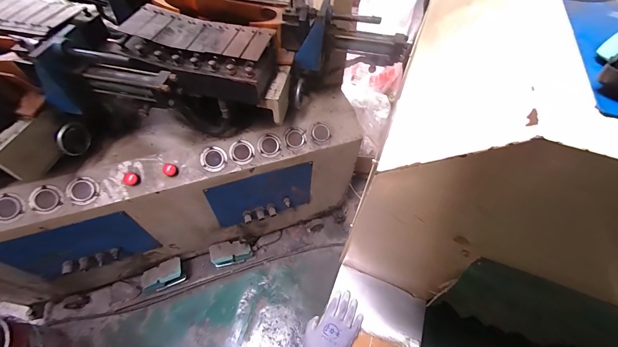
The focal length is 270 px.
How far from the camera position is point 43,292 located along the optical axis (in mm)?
1256

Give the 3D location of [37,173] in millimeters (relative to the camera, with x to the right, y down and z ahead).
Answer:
(-776, 1, 774)

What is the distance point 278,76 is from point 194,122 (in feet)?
1.098

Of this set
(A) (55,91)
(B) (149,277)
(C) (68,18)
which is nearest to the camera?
(A) (55,91)

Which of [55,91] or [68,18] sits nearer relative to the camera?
[55,91]

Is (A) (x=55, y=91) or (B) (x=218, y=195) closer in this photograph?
(A) (x=55, y=91)

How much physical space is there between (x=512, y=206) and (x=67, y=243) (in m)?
1.614

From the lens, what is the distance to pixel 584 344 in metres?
0.610

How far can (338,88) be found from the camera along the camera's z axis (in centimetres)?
119.6

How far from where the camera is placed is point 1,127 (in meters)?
0.694

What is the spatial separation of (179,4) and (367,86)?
114.3cm

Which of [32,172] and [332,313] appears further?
[32,172]

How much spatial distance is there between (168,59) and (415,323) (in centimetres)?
93.5

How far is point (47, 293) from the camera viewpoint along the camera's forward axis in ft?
4.189

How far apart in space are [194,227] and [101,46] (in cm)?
75.2

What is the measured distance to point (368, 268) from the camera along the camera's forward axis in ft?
2.443

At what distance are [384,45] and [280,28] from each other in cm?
33.7

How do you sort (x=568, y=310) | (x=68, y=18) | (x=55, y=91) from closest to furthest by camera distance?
(x=568, y=310) < (x=55, y=91) < (x=68, y=18)

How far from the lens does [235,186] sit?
105.1 cm

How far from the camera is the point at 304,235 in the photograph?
1.572m

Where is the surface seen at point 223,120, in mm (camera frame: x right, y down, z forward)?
(-286, -178, 906)

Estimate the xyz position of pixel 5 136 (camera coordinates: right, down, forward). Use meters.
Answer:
(-0.778, -0.095, 0.693)

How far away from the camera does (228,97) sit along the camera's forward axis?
0.808 metres
